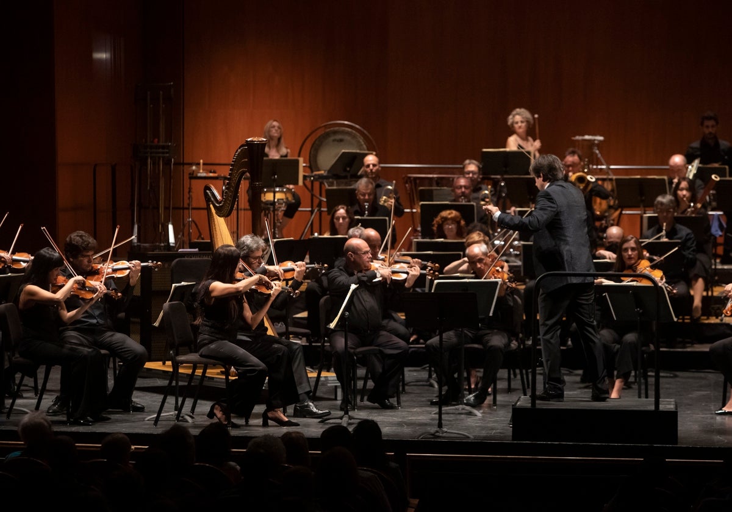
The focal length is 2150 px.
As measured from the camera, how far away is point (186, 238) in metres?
25.6

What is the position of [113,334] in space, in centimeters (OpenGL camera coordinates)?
(-163, -51, -1389)

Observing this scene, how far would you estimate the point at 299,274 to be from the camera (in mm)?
14578

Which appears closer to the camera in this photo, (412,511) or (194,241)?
(412,511)

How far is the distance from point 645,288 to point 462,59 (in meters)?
13.4

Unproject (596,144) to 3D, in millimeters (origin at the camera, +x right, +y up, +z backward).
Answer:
(2732, 1328, -25453)

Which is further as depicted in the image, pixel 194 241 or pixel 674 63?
pixel 674 63

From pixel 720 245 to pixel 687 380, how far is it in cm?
690

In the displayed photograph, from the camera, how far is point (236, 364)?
13.1 meters

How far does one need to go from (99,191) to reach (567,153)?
491 centimetres

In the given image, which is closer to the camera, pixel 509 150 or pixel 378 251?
pixel 378 251

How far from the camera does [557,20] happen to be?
26.6 m

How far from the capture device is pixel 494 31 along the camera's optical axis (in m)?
26.7

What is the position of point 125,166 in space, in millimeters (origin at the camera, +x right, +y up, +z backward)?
(-2715, 1011, -24266)

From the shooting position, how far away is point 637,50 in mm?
26406

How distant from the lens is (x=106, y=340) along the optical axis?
45.2ft

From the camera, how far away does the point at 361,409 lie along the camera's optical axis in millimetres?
14242

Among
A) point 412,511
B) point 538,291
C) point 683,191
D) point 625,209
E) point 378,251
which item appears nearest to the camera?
point 412,511

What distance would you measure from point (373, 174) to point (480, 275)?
6264mm

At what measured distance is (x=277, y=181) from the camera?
2056 cm

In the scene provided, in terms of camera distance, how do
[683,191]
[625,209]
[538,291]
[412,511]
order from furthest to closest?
[625,209] > [683,191] > [538,291] > [412,511]

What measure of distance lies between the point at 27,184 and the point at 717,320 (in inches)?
260

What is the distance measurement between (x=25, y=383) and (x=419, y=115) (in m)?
11.6
